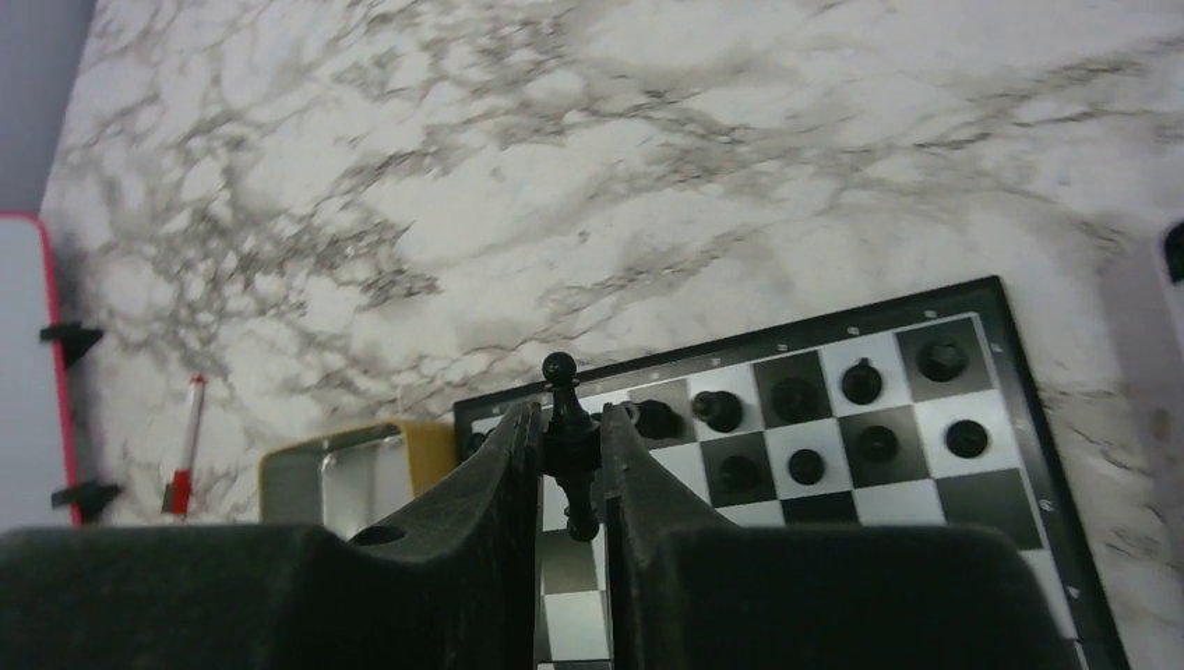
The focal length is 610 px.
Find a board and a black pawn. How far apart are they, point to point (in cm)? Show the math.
Board: at (997, 489), depth: about 24.0 cm
Black pawn: at (716, 408), depth: about 28.2 cm
Offset across the image: about 10.8 cm
Depth offset = 28.2 - 24.0 = 4.2 cm
Straight-line distance = sqrt(offset across the image^2 + depth offset^2) = sqrt(10.8^2 + 4.2^2) = 11.6 cm
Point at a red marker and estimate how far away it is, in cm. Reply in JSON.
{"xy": [179, 489], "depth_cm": 45.6}
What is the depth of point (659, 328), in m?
0.327
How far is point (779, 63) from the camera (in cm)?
32.3
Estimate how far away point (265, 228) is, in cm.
47.4
